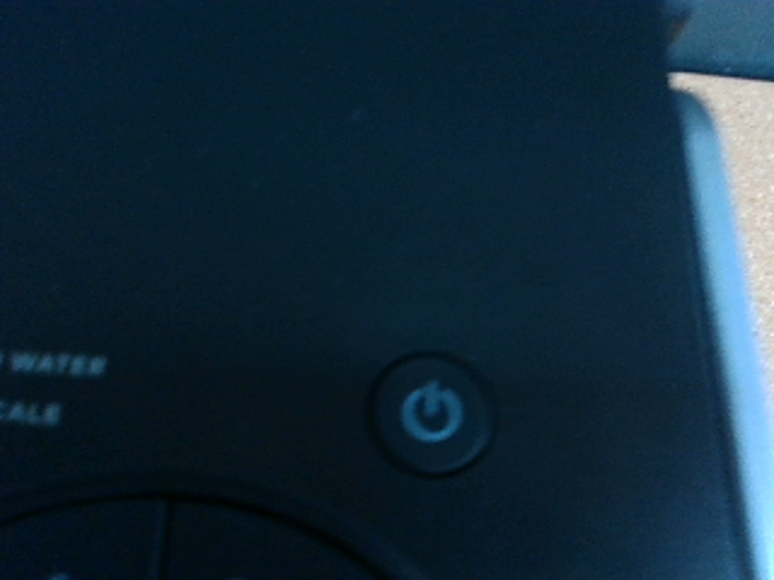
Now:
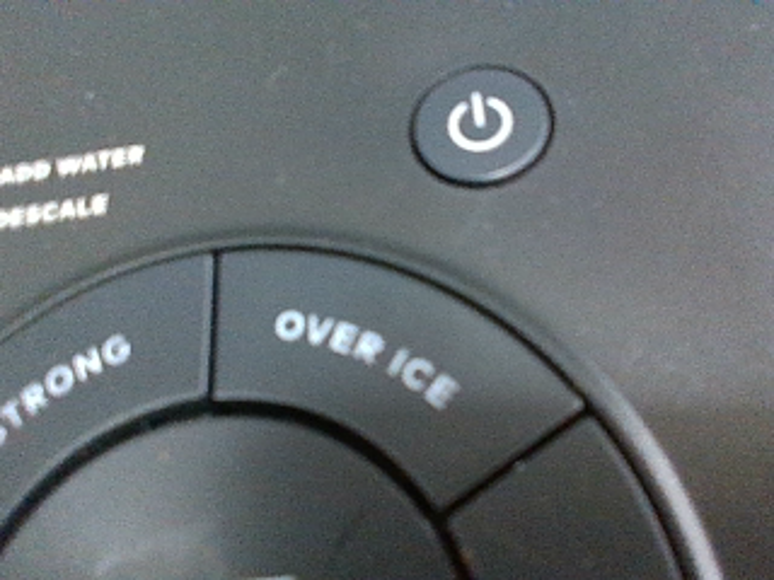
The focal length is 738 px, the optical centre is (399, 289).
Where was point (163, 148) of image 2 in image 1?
[127, 365]
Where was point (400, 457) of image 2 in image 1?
out of view
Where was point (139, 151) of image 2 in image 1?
[101, 362]
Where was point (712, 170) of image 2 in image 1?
[611, 504]
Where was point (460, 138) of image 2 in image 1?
[412, 424]
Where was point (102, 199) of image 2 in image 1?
[56, 408]
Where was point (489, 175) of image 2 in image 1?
[433, 466]
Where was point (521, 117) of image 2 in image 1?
[466, 414]
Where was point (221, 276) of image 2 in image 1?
[170, 529]
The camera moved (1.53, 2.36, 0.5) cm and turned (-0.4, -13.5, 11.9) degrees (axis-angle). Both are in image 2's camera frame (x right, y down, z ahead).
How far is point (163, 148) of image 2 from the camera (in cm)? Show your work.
Match in image 1: (127, 365)
Lens distortion: small
Without the rotation = (127, 365) rotated by (0.4, 13.5, -11.9) degrees = (330, 390)
Parallax in y = 390 - 148 = 242 px
Pixels from centre = 390 - 289 = 101 px
Depth = (focal length * move down - pixels from centre * move ahead) / parallax = (738 * 2.36 - 101 * 0.5) / 242 = (1741.68 - 50.5) / 242 = 1691.18 / 242 = 7.0 cm
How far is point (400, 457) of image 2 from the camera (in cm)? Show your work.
Match in image 1: out of view, so can't triangulate
Depth ≈ 5.4 cm
